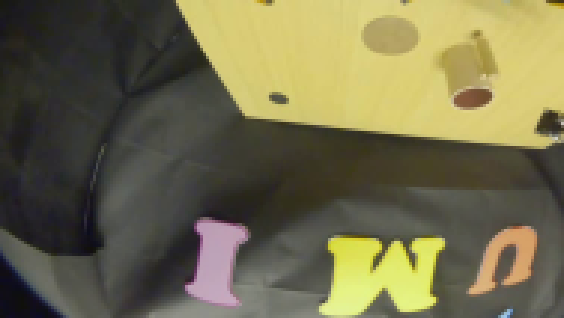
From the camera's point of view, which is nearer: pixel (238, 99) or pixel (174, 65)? pixel (238, 99)
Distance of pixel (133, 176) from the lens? approximately 67.8 centimeters
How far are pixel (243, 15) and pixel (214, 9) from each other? approximately 5.0 centimeters
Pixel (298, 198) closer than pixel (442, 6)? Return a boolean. false
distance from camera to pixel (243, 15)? approximately 33.4 centimeters
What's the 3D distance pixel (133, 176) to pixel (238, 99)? approximately 41.8 centimeters
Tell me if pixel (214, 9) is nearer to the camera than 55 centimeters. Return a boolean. true
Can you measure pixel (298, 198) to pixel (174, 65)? approximately 62.3 centimeters
